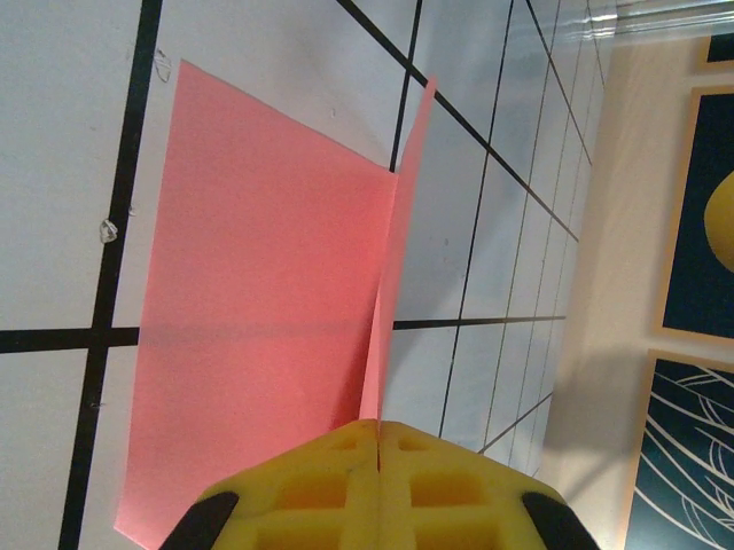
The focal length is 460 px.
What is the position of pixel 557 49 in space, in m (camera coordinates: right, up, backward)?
(0.152, 0.179, -0.353)

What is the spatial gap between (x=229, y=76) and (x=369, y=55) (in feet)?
0.201

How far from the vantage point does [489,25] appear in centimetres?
23.1

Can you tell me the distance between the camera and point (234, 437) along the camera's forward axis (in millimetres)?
123

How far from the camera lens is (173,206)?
0.322ft

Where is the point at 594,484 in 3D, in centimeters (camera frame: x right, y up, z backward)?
(31.3, -28.1, -61.2)

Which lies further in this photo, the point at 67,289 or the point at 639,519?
the point at 639,519

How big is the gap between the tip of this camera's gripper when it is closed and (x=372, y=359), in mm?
83

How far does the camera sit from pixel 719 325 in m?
0.562

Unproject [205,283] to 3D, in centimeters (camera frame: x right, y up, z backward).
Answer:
(-3.8, -0.1, -10.8)

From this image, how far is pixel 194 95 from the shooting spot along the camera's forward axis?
0.098 metres

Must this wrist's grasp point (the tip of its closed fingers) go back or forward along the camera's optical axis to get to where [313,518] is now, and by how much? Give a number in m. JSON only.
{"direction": "back", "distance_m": 0.035}

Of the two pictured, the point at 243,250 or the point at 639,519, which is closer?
the point at 243,250

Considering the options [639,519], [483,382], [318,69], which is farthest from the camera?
[639,519]

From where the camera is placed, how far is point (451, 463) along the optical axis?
72 millimetres

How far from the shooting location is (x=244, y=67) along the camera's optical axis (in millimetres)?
108

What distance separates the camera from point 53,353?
0.082m

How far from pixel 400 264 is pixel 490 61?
13.1cm

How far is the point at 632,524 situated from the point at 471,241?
560mm

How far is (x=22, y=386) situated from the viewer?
0.079 meters

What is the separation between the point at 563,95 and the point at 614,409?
1.416 ft

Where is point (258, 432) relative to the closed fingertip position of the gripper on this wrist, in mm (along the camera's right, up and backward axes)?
(-32, -11, -37)

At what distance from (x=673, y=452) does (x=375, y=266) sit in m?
0.606

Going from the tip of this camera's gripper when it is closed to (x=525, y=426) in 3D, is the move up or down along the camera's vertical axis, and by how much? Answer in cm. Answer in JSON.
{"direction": "down", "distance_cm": 12.2}

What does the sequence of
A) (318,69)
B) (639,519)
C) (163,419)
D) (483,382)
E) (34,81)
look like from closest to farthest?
(34,81), (163,419), (318,69), (483,382), (639,519)

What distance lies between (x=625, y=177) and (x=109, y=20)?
682mm

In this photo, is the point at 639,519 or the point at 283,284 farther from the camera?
the point at 639,519
